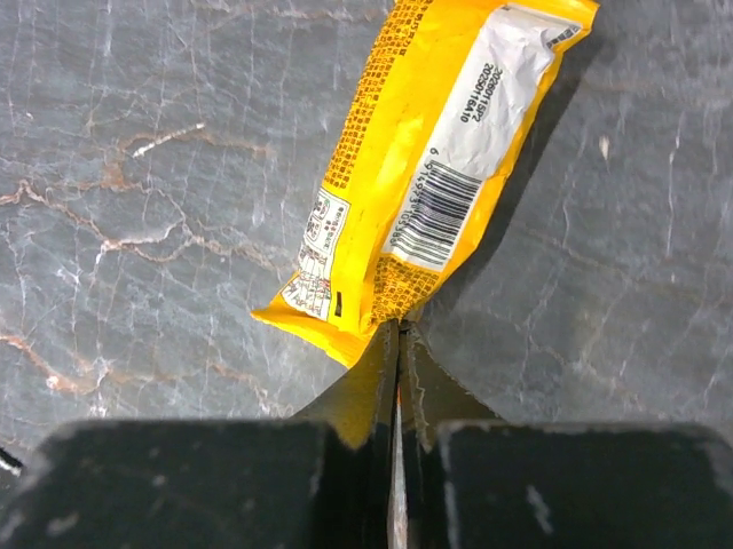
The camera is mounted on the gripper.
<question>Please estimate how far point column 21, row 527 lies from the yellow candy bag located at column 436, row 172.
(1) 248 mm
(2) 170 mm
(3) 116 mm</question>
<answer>(3)</answer>
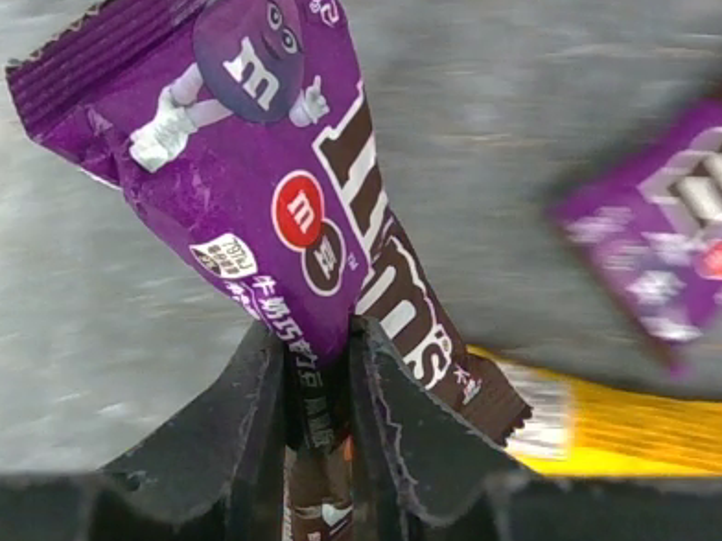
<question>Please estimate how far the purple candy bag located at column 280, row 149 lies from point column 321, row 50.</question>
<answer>20 mm</answer>
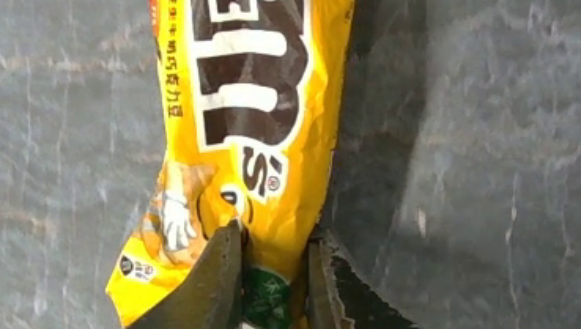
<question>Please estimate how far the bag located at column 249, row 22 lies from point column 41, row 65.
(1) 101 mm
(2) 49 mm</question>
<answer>(1)</answer>
